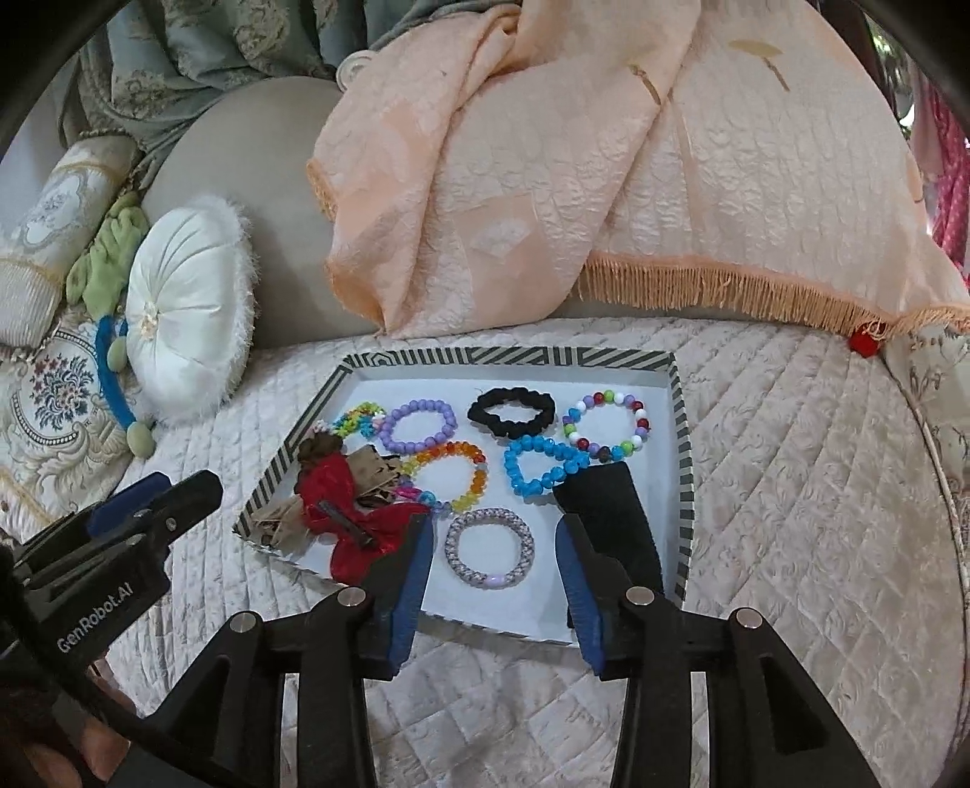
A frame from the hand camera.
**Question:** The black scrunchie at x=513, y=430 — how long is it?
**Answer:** ~2.9 in

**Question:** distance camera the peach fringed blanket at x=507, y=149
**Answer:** ~11.6 in

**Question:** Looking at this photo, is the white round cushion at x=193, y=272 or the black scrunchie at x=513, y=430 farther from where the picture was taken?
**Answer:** The white round cushion

